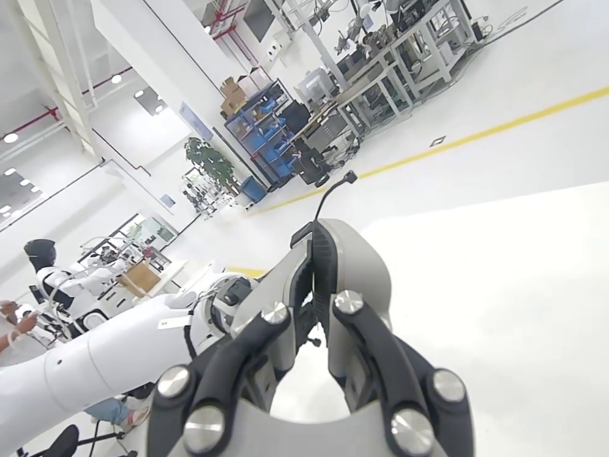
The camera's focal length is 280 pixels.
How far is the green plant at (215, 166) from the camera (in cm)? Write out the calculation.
True size ≈ 137.7 cm
Edge pixels: (186, 140), (237, 186)
Size in the image = √((237 − 186)² + (186 − 140)²) = 69 px
Distance from the camera = focal length × true size / size in the image = 280 × 137.7 / 69 = 558.8 cm
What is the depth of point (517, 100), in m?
2.12
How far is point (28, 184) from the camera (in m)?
5.52
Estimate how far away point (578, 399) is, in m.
0.24
